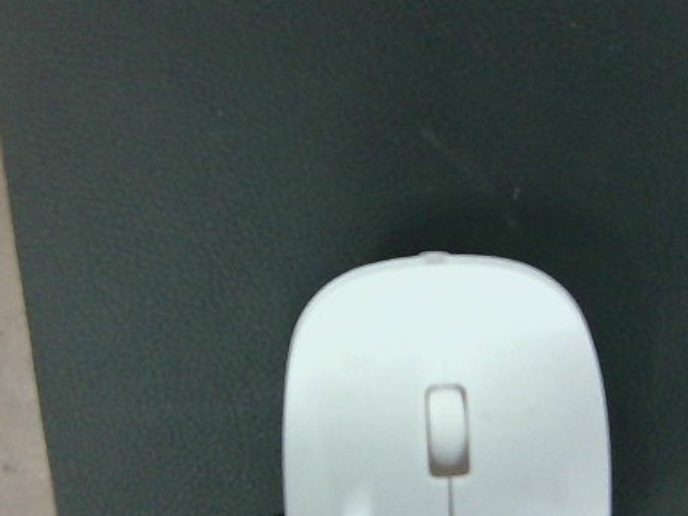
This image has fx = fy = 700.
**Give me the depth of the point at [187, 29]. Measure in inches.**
About 5.5in from the camera.

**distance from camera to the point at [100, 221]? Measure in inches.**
5.8in.

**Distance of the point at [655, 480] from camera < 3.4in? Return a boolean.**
false

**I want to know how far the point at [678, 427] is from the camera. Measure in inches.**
It's 6.1in away.

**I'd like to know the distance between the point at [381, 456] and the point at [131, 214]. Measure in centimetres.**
Straight line: 7.1cm.

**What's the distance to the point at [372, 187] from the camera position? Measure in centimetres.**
About 14.4cm.

